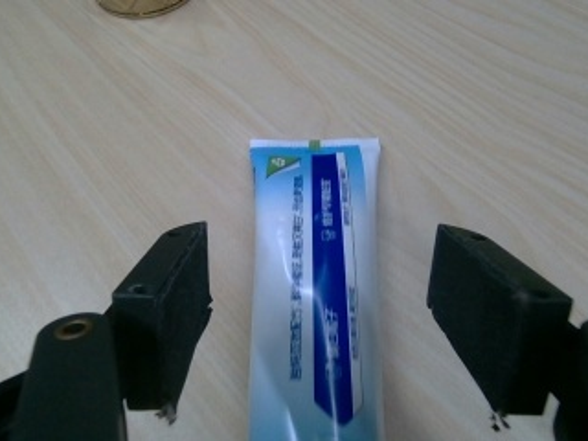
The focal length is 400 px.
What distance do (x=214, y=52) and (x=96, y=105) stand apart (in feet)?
0.231

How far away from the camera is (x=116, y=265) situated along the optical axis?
167 mm

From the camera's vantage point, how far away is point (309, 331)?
135mm

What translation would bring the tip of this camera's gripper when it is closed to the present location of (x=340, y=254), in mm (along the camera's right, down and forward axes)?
(12, 6, 37)

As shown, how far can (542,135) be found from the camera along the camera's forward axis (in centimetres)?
19.3

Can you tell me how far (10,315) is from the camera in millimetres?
158

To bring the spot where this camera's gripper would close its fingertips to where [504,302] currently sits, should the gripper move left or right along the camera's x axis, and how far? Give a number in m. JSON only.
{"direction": "right", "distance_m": 0.034}

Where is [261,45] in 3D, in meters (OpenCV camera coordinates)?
(-0.018, -0.099, 0.224)

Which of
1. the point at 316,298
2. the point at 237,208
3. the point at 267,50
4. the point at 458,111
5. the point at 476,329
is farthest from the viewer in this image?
the point at 267,50

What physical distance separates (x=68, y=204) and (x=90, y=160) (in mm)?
25

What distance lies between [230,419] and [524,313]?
109 millimetres

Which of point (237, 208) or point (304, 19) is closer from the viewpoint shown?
point (237, 208)

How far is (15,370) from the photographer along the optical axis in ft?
0.488

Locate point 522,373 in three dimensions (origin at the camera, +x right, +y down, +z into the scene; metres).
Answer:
(0.042, 0.028, 0.074)

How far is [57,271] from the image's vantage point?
167 millimetres

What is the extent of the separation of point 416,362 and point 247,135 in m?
0.126

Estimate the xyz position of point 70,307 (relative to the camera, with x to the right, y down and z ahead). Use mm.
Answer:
(-91, 36, 159)

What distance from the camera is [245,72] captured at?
0.215 meters

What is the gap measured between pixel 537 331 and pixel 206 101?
18.1cm

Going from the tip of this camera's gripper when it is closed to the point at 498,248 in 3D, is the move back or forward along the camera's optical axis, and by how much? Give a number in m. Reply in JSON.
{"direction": "back", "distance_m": 0.024}

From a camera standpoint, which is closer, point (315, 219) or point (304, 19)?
point (315, 219)

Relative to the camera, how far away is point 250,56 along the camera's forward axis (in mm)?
221

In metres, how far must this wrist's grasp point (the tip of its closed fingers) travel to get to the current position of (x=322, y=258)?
0.037

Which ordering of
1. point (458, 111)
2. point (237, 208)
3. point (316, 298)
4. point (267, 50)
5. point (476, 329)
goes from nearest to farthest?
point (476, 329)
point (316, 298)
point (237, 208)
point (458, 111)
point (267, 50)

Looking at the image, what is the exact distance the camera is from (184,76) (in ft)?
0.707

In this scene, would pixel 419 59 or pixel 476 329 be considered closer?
pixel 476 329

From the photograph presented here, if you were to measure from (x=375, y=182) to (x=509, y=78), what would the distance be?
0.098 metres
